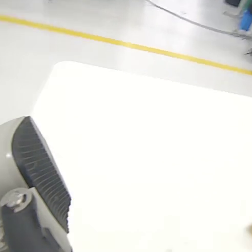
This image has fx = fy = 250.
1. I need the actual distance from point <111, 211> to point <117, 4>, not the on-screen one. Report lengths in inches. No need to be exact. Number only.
117
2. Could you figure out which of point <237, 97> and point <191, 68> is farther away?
point <191, 68>
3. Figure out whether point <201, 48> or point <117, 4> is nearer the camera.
point <201, 48>
